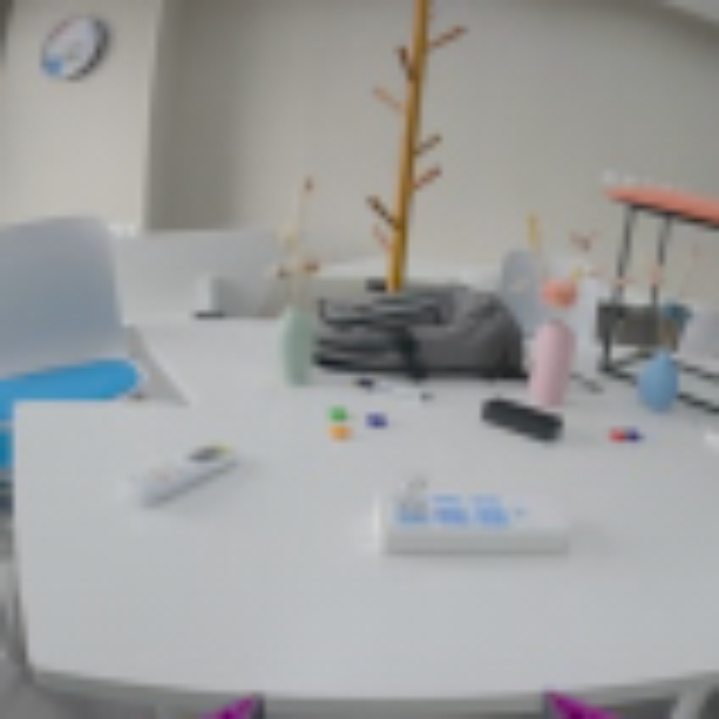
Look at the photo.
Distance of the surface at (x=301, y=64) relative to the red-topped rack @ (x=702, y=213)? Reply in plain English. If something is missing from the image, reply "can't see it".
Looks like 8.3 ft.
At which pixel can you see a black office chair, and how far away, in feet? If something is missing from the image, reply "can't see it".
can't see it
Out of the surface at (x=627, y=593) and the surface at (x=308, y=16), which is closer in? Reply in plain English.
The surface at (x=627, y=593) is closer.
